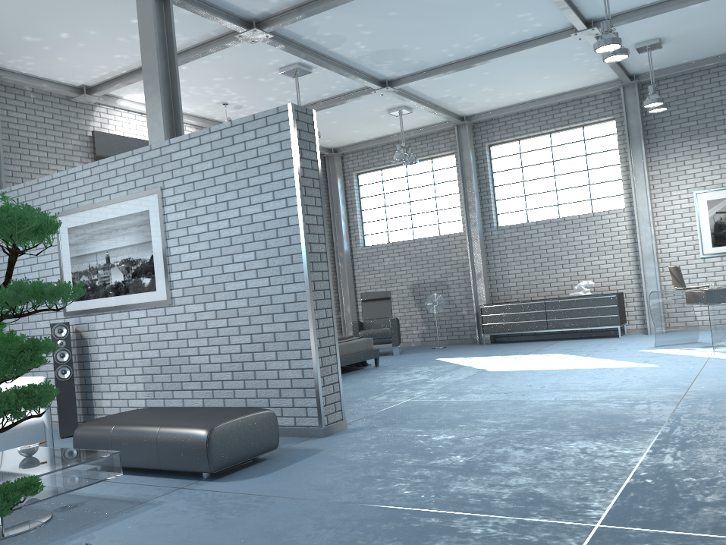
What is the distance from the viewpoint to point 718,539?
2417mm

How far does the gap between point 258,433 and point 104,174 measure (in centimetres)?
319

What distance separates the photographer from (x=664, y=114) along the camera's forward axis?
34.1ft

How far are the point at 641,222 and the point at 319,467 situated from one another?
8058 mm

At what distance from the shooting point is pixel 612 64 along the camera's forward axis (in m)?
9.38

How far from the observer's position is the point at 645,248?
10372 millimetres

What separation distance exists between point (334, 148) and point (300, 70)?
475 cm

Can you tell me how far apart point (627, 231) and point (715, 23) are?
3.34 meters

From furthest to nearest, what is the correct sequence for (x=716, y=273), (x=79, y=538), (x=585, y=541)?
1. (x=716, y=273)
2. (x=79, y=538)
3. (x=585, y=541)

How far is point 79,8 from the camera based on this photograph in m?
6.42

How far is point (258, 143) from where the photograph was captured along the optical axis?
5222mm

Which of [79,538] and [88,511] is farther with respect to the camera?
[88,511]

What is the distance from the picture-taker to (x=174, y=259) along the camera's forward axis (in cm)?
572

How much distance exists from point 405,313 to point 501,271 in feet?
6.77

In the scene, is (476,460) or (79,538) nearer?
(79,538)

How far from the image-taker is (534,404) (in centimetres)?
545

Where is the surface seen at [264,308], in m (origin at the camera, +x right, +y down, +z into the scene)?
(-0.77, 0.28, 5.22)

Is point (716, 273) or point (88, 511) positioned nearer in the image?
point (88, 511)

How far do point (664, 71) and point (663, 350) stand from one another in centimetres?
454

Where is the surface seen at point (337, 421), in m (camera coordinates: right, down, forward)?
(-0.20, 1.14, 5.12)

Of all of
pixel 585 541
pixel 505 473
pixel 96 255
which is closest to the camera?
pixel 585 541

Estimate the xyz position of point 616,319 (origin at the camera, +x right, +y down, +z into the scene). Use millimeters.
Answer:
(3893, 718, 10329)

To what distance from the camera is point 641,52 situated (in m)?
9.18
